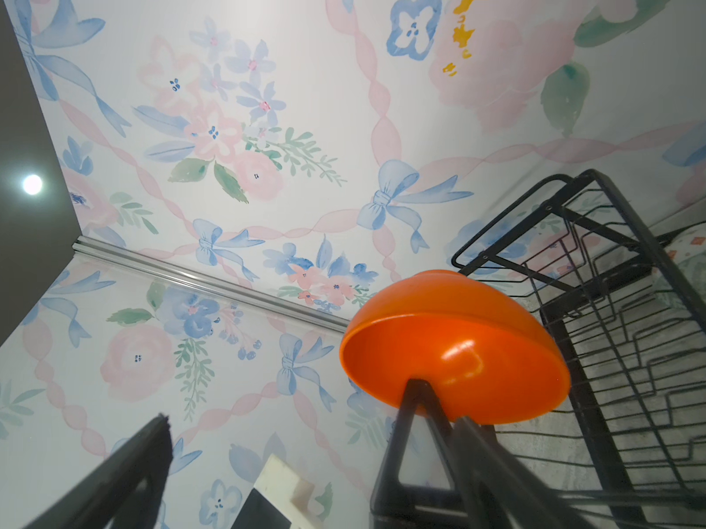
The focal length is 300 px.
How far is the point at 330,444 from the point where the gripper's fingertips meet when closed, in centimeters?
66.9

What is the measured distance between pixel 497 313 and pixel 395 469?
10.5cm

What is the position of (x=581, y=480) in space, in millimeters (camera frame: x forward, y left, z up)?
(491, -331, -298)

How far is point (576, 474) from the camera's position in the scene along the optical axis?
0.498 meters

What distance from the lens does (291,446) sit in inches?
24.74

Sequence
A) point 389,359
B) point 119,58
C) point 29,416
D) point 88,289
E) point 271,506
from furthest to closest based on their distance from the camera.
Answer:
point 88,289, point 29,416, point 119,58, point 389,359, point 271,506

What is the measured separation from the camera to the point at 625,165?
463mm

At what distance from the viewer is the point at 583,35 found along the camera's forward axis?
1.160ft

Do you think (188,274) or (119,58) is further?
(188,274)

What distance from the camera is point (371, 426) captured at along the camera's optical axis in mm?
744

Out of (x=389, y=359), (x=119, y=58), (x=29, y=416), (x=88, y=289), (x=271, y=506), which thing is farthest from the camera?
(x=88, y=289)

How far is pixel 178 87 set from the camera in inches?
15.34

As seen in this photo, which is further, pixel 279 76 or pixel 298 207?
pixel 298 207

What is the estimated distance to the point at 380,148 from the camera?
1.492 feet

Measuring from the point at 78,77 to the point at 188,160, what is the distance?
174mm

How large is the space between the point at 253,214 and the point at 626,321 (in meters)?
0.623

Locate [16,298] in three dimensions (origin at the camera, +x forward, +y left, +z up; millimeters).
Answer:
(470, 632, -60)

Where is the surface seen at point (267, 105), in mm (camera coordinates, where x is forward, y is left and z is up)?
(409, 124, 212)

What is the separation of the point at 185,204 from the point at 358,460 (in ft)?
2.121

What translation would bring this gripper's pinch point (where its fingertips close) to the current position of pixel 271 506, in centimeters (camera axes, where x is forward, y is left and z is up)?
(7.5, 3.3, -8.2)

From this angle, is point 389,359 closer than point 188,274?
Yes

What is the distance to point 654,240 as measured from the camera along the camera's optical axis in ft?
0.928

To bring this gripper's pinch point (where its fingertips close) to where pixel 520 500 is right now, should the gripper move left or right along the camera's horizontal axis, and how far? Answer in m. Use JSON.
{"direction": "right", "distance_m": 0.054}

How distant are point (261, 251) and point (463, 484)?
23.55 inches

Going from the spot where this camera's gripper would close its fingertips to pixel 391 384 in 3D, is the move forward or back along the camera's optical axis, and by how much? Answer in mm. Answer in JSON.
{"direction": "forward", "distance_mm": 122}

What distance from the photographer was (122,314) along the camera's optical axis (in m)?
0.592

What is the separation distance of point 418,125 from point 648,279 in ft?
1.268
